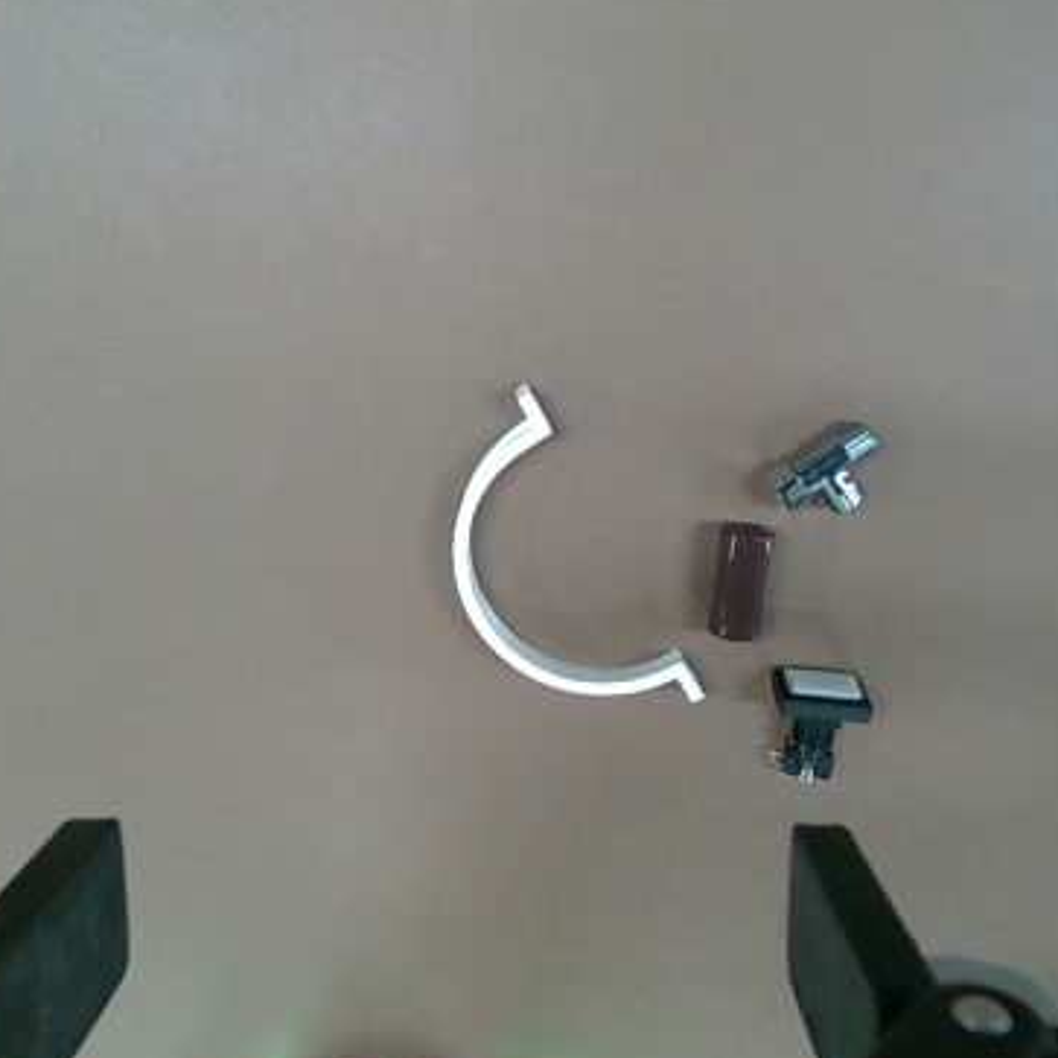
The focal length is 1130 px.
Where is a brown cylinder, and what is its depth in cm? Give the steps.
Position in the image: (741, 563)
Opposite edges: (732, 640), (748, 522)
Span in the image = √((748 − 732)² + (640 − 522)²) = 119 px
True span ≈ 6.6 cm
Depth = focal length × true span / span in the image = 1130 × 6.6 / 119 = 62.7 cm
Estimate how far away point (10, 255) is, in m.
0.610
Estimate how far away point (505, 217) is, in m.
0.600
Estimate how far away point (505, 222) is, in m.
0.601
